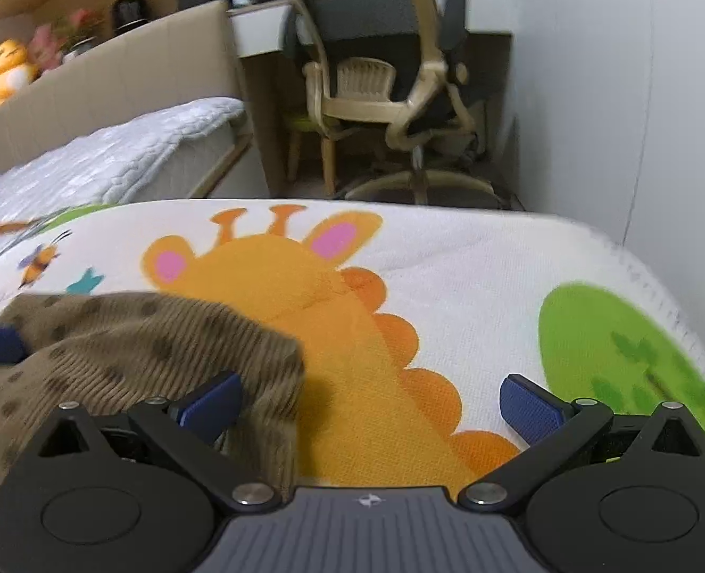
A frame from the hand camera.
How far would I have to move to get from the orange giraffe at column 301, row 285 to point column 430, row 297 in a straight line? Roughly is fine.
7 cm.
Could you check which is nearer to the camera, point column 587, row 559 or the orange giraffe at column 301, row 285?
Point column 587, row 559.
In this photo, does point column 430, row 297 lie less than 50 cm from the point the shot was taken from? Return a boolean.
True
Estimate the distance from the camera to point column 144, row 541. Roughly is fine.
4 cm.
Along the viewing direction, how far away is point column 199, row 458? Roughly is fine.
7 cm.
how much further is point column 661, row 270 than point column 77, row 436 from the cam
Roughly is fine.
45 cm.
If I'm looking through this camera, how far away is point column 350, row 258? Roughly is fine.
24 cm.
